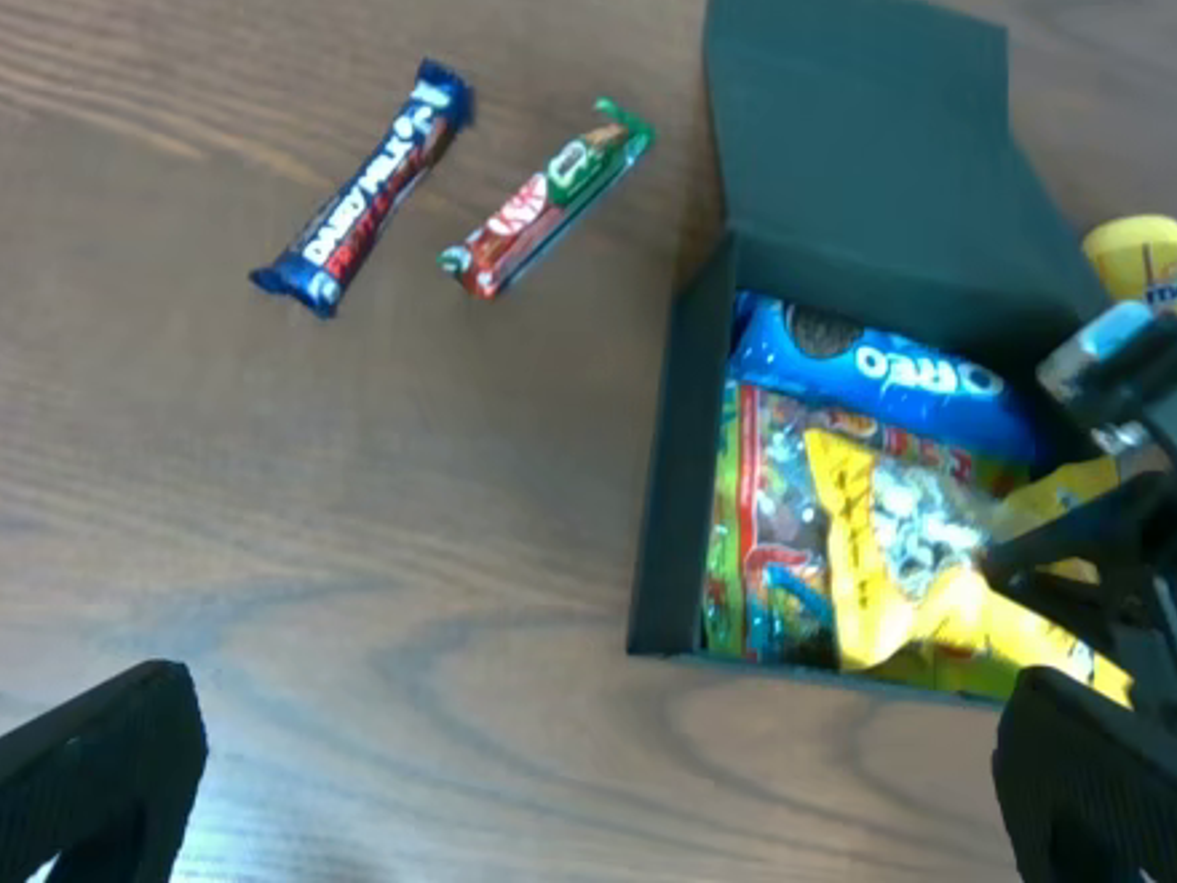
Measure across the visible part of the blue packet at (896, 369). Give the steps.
Physical size ≈ 4.0 cm
Endpoints: (881, 418), (906, 339)
Size in pixels = sqrt((906 - 881)^2 + (418 - 339)^2) = 83 px
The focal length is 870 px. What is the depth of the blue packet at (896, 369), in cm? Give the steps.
Depth = focal length * physical size / size in pixels = 870 * 4.0 / 83 = 41.9 cm
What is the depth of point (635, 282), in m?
0.446
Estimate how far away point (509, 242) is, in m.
0.407
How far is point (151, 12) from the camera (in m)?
0.428
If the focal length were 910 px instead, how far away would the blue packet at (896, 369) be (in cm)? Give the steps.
Depth = focal length * physical size / size in pixels = 910 * 4.0 / 83 = 43.9 cm
